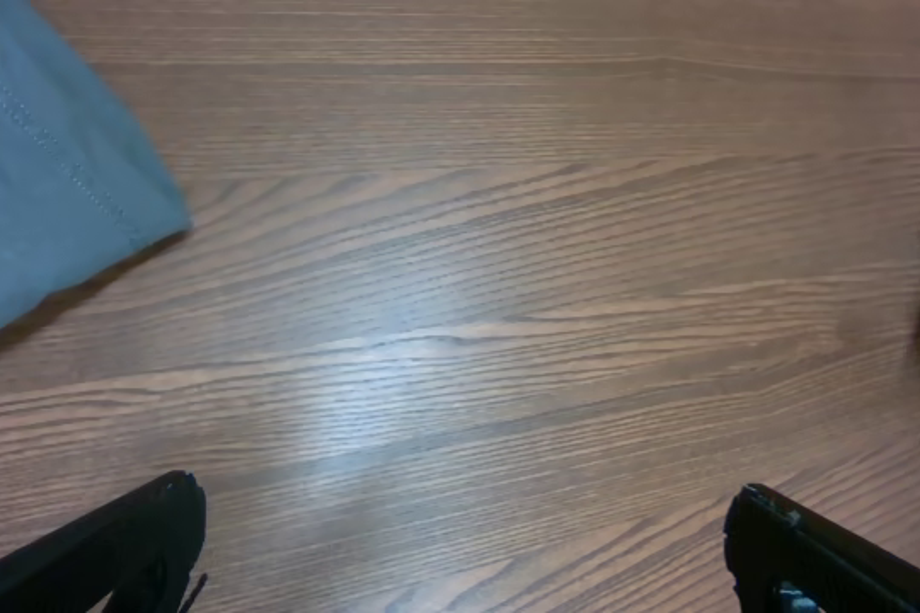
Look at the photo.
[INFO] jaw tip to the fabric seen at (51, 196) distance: 30.4 cm
